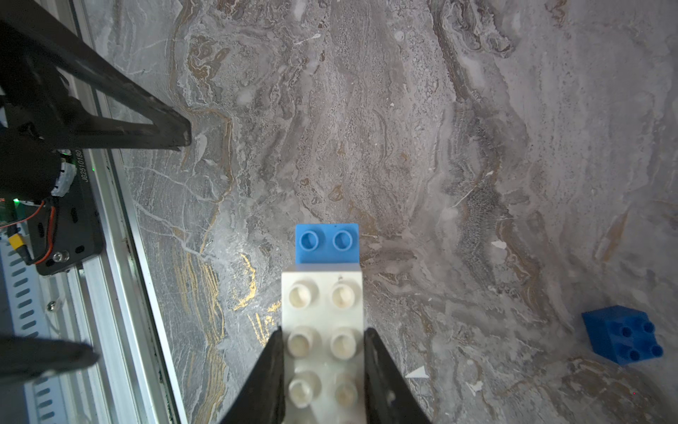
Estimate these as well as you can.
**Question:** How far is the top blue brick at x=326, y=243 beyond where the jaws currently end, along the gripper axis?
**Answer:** 1.1 inches

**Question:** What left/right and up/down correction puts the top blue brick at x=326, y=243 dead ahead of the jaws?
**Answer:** 0.0 inches to the left; 1.0 inches up

